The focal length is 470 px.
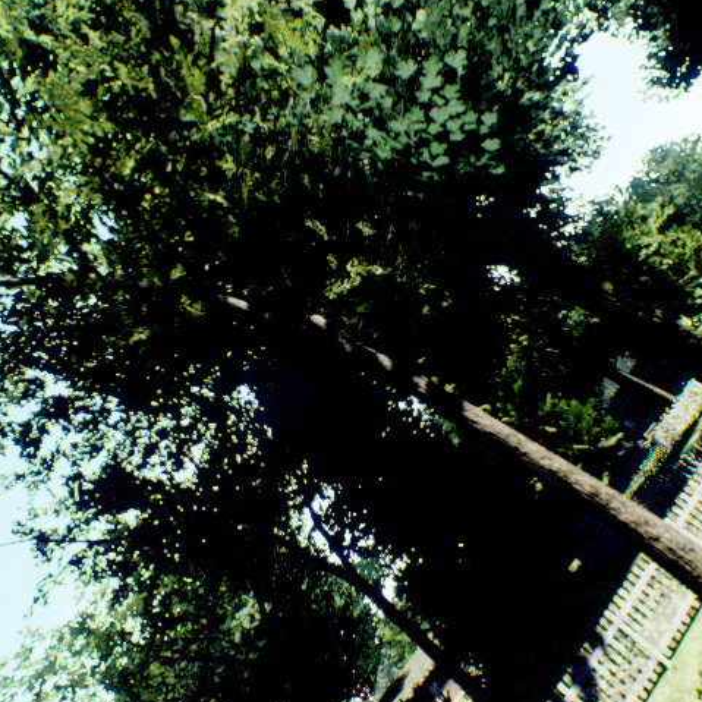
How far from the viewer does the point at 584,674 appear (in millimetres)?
9685

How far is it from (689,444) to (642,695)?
912 inches

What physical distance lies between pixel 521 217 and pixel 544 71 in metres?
8.74

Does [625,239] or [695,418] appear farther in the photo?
[695,418]

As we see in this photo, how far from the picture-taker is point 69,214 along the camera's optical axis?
28.8 ft

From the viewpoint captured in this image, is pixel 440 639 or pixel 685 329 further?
pixel 685 329

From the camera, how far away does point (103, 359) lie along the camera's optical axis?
1174 cm

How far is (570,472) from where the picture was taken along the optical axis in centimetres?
776

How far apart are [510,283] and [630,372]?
5081cm

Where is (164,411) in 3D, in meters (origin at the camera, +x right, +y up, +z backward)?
(-5.07, -1.61, -12.84)

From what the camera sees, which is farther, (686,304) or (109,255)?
(686,304)

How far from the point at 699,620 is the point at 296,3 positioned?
1418cm

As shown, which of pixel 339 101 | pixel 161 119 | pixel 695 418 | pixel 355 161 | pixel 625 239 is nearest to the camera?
pixel 161 119

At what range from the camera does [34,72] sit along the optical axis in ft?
51.0

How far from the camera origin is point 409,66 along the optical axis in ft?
34.9

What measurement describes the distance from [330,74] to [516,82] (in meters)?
10.6

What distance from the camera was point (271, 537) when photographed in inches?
725

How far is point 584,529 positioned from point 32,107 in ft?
104

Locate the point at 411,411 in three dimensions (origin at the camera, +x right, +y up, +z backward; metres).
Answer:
(3.69, -3.63, -28.96)

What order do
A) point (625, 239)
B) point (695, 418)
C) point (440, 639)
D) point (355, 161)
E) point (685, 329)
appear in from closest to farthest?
point (355, 161)
point (440, 639)
point (625, 239)
point (685, 329)
point (695, 418)

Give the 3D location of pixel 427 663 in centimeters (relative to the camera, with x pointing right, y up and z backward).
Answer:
(798, -3260, -5033)

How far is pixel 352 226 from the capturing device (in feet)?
54.4

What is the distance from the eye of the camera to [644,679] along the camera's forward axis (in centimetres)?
947
